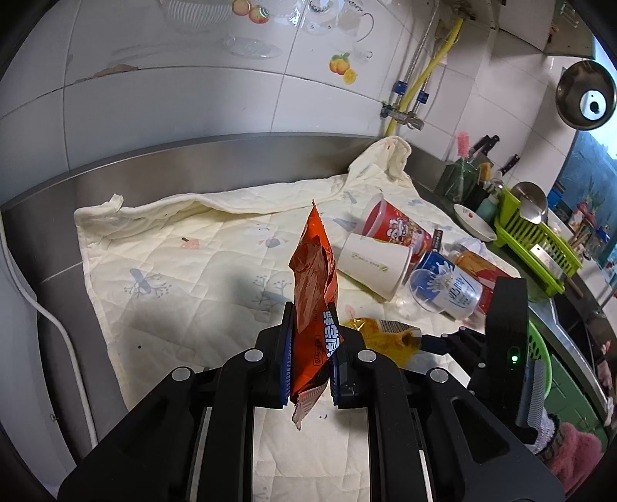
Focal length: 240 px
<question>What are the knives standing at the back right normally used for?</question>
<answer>Cutting food</answer>
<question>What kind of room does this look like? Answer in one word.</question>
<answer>Kitchen</answer>
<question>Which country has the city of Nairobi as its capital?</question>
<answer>Nairobi is the capital of Kenya.</answer>
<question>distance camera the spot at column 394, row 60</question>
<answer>17.7 inches</answer>
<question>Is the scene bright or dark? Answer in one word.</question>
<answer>Bright</answer>
